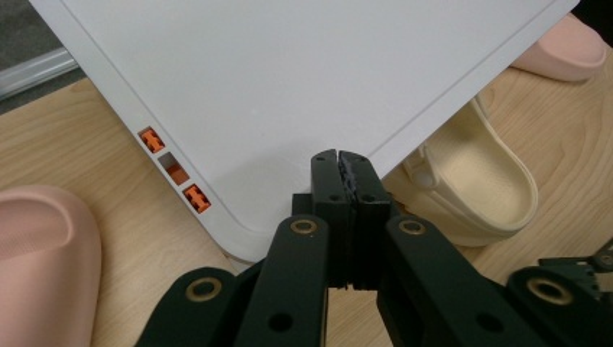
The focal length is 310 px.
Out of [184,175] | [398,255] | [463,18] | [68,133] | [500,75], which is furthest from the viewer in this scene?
[500,75]

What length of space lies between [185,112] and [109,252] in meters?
0.194

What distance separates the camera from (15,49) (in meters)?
0.936

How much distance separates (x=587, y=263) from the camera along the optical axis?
0.175 metres

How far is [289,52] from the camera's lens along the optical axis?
131 millimetres

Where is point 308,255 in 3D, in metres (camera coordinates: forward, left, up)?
(0.063, 0.000, -0.016)

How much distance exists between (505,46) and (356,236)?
0.136 metres

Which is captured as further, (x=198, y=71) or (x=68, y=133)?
(x=68, y=133)

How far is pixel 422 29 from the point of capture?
0.485 feet

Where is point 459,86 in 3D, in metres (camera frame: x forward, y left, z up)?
(0.139, -0.068, 0.039)

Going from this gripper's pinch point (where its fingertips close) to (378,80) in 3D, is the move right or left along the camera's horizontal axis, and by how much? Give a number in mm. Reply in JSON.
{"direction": "right", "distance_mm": 21}

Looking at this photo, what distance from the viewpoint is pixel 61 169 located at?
0.863ft

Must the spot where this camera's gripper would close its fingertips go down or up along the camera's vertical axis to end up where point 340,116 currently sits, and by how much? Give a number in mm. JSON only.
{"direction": "up", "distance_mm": 25}

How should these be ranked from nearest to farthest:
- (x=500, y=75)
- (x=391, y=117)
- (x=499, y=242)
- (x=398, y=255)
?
(x=398, y=255), (x=391, y=117), (x=499, y=242), (x=500, y=75)

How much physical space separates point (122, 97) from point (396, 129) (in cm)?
10.4

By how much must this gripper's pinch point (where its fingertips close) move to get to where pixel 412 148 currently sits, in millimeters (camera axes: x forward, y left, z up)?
(8, -30, 12)

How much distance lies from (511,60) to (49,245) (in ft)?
0.989

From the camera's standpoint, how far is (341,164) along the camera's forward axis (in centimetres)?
9.8

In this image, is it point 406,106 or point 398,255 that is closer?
point 398,255

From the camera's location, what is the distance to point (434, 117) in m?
0.131

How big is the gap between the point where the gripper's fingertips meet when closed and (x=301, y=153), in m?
0.015

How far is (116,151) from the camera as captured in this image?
27.6 cm

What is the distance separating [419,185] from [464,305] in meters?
0.202

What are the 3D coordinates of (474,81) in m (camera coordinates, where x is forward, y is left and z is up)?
(0.141, -0.076, 0.042)

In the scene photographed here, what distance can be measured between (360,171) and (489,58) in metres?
0.106

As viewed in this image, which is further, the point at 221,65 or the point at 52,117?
the point at 52,117

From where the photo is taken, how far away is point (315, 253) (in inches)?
2.49
